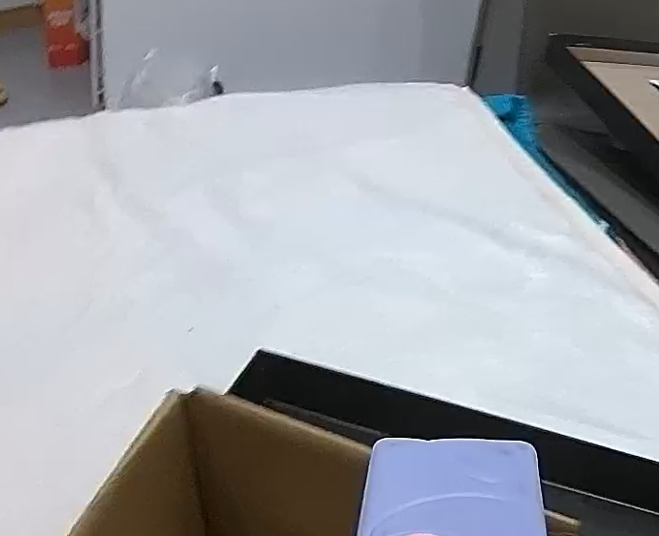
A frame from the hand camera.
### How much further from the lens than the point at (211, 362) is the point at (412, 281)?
2.7 inches

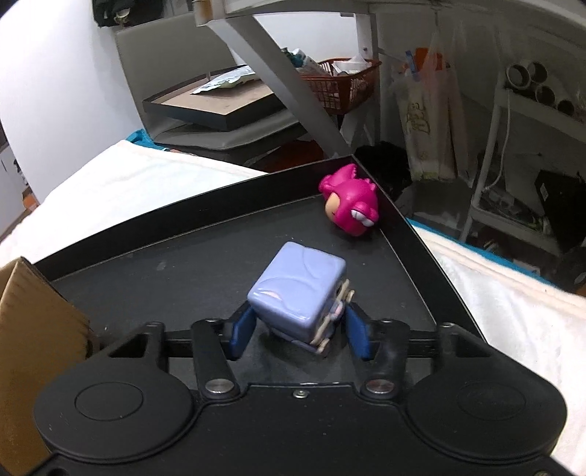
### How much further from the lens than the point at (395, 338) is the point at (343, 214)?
4.2 inches

